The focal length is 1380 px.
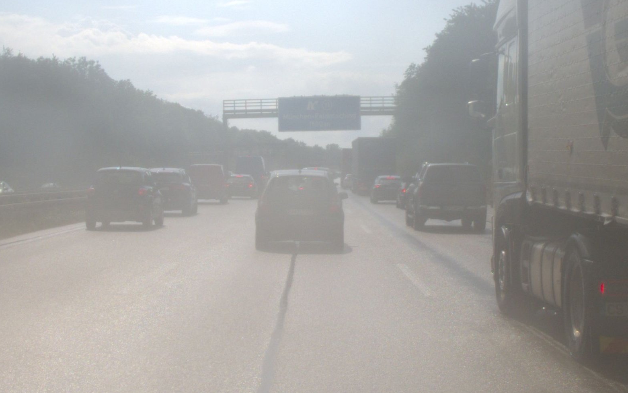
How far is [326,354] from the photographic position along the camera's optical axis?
1157 centimetres

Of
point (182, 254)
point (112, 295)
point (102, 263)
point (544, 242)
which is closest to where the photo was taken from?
point (544, 242)

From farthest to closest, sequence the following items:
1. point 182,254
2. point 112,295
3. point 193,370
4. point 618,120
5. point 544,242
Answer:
1. point 182,254
2. point 112,295
3. point 544,242
4. point 193,370
5. point 618,120

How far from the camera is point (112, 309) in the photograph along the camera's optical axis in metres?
15.3

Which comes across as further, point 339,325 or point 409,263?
point 409,263

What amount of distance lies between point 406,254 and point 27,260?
7088mm

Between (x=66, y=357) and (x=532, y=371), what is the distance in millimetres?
3808

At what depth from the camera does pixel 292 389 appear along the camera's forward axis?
996 centimetres

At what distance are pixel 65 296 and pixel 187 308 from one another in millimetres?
2160

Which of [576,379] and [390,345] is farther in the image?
[390,345]

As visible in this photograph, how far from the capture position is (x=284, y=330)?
13318mm

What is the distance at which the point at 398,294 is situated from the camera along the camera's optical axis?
17.3 m

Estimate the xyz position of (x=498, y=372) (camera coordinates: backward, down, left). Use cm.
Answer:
(-1054, 133, -141)

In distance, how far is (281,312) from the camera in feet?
50.0

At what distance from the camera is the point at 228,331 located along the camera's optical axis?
43.4 feet

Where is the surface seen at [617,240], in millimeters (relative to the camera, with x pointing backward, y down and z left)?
(-10104, 322, -2218)

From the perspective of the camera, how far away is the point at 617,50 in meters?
9.85

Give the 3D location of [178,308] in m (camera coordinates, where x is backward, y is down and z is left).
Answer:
(-15.52, 1.25, 1.53)

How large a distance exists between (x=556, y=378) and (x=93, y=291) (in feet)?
28.8

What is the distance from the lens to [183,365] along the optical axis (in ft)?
35.2

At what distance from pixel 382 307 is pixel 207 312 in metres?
2.14

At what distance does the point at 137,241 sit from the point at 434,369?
63.4 ft

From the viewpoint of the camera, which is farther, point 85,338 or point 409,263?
point 409,263
